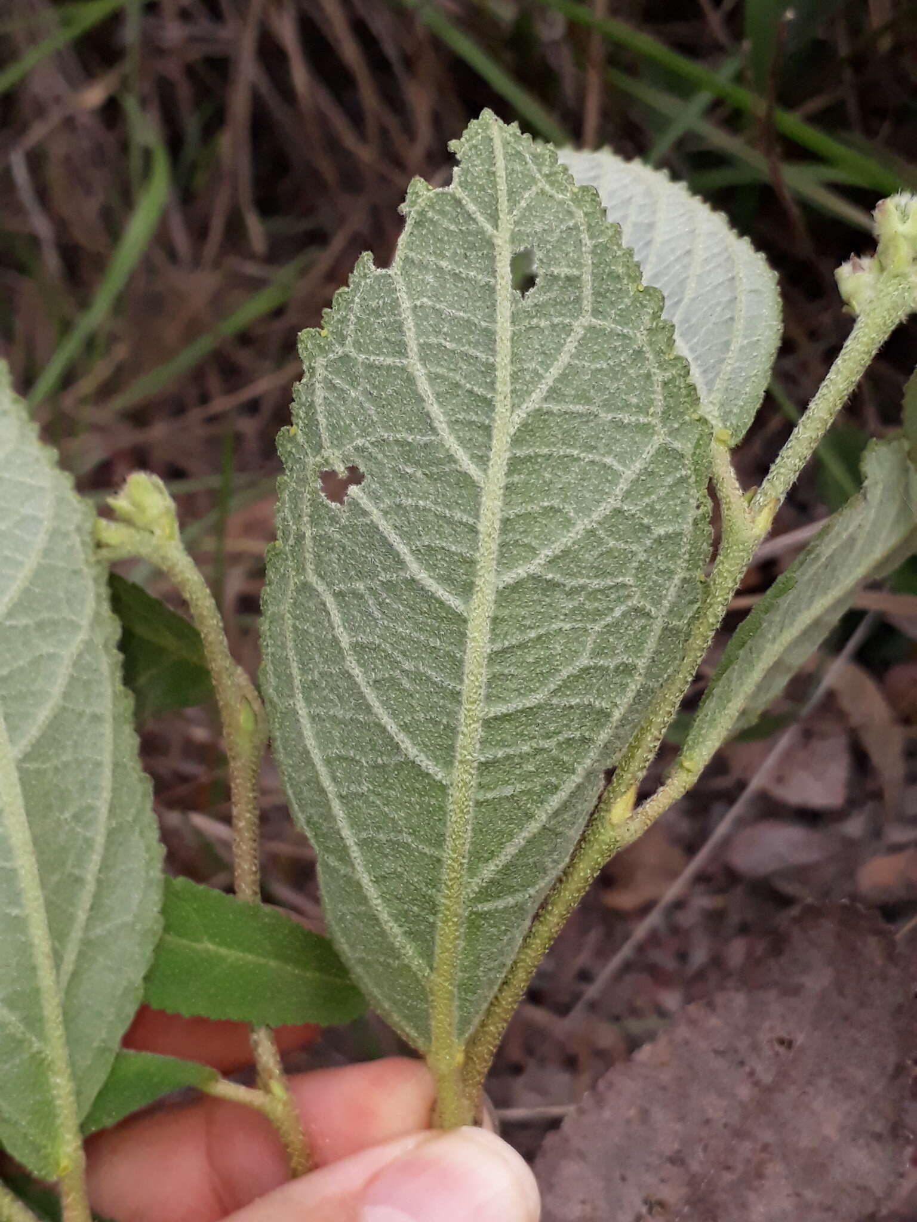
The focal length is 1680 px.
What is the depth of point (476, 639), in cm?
16.7
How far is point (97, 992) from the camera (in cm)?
19.1
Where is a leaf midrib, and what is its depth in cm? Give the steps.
Position in the image: (473, 637)
Edge pixels: (444, 1062), (495, 123)
Apparent span = sqrt((495 - 444)^2 + (1062 - 123)^2) = 940 px
Physical span ≈ 9.6 cm
Depth = focal length * physical span / apparent span = 1680 * 9.6 / 940 = 17.2 cm
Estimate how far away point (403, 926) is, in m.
0.184
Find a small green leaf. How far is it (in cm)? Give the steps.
Position in the image: (476, 566)
Edge pixels: (417, 1042), (535, 148)
Apparent span = sqrt((535 - 417)^2 + (1042 - 148)^2) = 902 px
Physical span ≈ 9.0 cm
Depth = focal length * physical span / apparent span = 1680 * 9.0 / 902 = 16.8 cm
